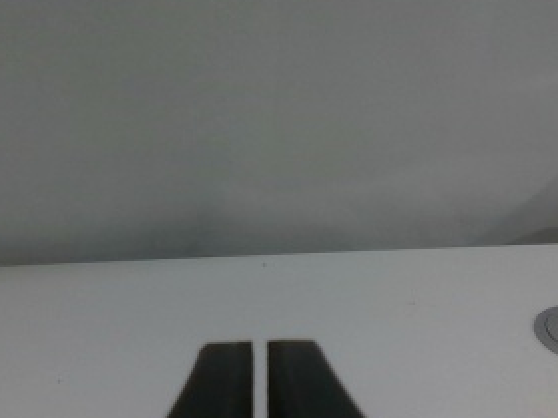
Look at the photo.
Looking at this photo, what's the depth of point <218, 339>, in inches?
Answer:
It's 19.7 inches away.
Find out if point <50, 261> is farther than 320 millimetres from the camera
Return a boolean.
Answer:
true
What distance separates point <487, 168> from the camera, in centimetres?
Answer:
Point <487, 168> sits about 61.6 centimetres away.
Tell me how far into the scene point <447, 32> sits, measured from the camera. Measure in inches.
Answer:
Roughly 22.3 inches.
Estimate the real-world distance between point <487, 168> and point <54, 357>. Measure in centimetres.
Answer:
31.1 centimetres
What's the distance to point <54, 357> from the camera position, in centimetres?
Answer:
48.7 centimetres from the camera.
